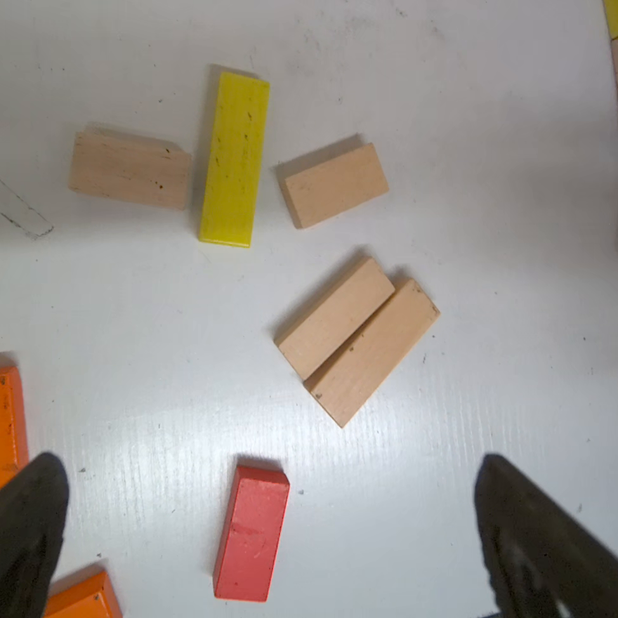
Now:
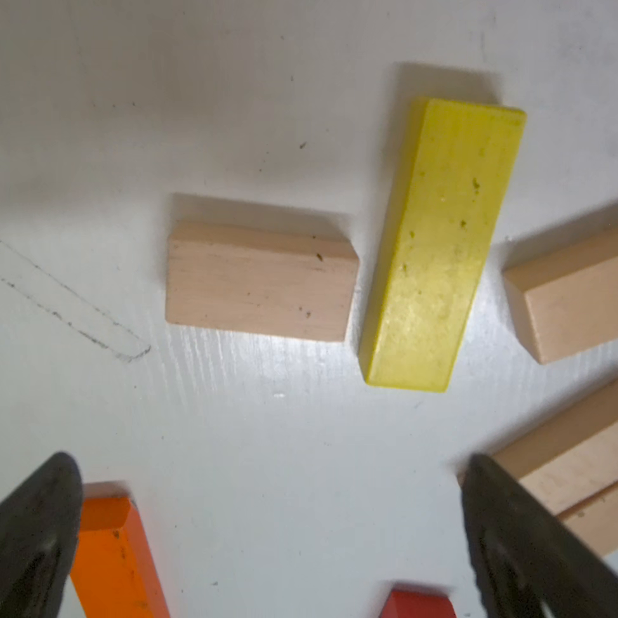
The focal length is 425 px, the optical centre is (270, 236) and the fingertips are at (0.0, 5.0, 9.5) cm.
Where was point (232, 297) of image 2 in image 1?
[113, 172]
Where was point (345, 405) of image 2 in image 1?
[187, 271]
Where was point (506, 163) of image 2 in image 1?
[263, 106]
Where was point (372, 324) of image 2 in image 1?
[201, 201]
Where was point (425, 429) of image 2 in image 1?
[246, 297]
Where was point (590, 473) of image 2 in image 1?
[349, 313]
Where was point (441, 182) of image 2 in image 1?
[232, 113]
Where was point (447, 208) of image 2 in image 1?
[236, 127]
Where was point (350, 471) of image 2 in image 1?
[195, 334]
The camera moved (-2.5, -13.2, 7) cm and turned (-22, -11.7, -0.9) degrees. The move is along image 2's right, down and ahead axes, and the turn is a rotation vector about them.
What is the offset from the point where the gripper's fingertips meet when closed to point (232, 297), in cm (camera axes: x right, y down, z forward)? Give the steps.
In image 1: (113, 172)
Lens distortion: small
Without the rotation = (113, 172) rotated by (22, 11.7, 0.9) degrees = (194, -8)
Parallax in y = -8 - 297 = -305 px
Pixels from centre = -8 - 236 = -244 px
Depth = (focal length * move down - pixels from centre * move ahead) / parallax = (425 * (-13.2) - (-244) * 7) / (-305) = (-5610 - (-1708)) / (-305) = -3902 / (-305) = 12.8 cm
Right of the camera = (x - centre x) * depth / focal length = (232 - 270) * 12.8 / 425 = -1.1 cm
Down from the camera = (y - centre y) * depth / focal length = (297 - 236) * 12.8 / 425 = 1.8 cm
From the fingertips = (right, down, depth) - fingertips = (-1.1, 1.8, 12.8) - (0.0, 5.0, 9.5) = (-1.1, -3.2, 3.3) cm
Between the fingers? no
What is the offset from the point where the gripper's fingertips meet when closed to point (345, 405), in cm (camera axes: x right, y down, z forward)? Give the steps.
In image 1: (187, 271)
Lens distortion: small
Without the rotation = (187, 271) rotated by (22, 11.7, 0.9) degrees = (275, 103)
Parallax in y = 103 - 405 = -302 px
Pixels from centre = 103 - 236 = -133 px
Depth = (focal length * move down - pixels from centre * move ahead) / parallax = (425 * (-13.2) - (-133) * 7) / (-302) = (-5610 - (-931)) / (-302) = -4679 / (-302) = 15.5 cm
Right of the camera ≈ 2.7 cm
Down from the camera ≈ 5.8 cm
From the fingertips = (right, down, depth) - fingertips = (2.7, 5.8, 15.5) - (0.0, 5.0, 9.5) = (2.7, 0.8, 6.0) cm
Between the fingers? no
